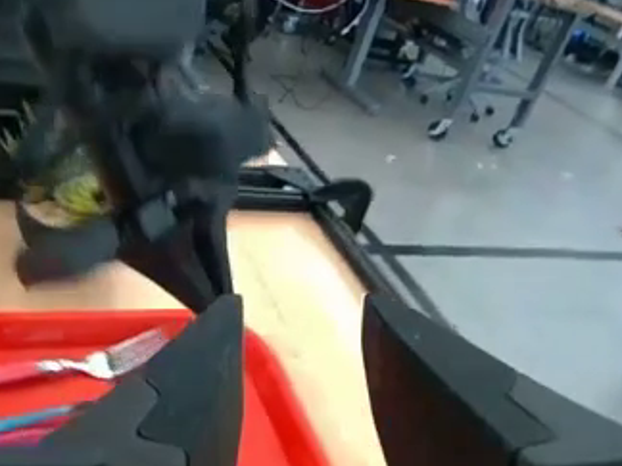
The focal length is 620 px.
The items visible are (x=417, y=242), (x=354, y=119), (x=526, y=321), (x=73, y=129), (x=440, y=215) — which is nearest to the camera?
(x=73, y=129)

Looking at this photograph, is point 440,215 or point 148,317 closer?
point 148,317

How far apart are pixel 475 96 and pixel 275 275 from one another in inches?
171.44

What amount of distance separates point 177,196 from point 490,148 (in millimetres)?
4003

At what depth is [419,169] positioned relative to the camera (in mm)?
3420

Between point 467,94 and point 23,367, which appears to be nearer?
point 23,367

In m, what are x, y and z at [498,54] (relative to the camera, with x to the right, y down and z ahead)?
(1.323, -1.281, 4.572)

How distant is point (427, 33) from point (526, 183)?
4.340 feet

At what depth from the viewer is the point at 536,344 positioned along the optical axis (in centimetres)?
234.9

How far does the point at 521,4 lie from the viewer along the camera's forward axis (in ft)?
13.42

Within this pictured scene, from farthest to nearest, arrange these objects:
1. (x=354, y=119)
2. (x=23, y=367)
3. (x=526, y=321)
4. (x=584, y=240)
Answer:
1. (x=354, y=119)
2. (x=584, y=240)
3. (x=526, y=321)
4. (x=23, y=367)

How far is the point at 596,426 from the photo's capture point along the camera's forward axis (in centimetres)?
6.6

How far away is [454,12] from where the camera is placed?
157.09 inches

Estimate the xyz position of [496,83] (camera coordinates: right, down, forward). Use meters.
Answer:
(1.251, -1.028, 4.378)

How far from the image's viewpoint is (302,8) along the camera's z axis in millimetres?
3789

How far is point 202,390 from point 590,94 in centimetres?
654.1

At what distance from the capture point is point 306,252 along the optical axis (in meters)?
0.69

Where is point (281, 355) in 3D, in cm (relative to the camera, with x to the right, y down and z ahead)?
(-2.7, 10.5, 53.8)

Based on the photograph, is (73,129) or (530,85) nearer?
(73,129)

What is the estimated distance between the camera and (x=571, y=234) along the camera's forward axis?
3.32 metres

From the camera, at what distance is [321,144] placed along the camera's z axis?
10.787 feet

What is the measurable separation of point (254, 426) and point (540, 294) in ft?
7.88

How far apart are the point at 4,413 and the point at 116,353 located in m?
0.09
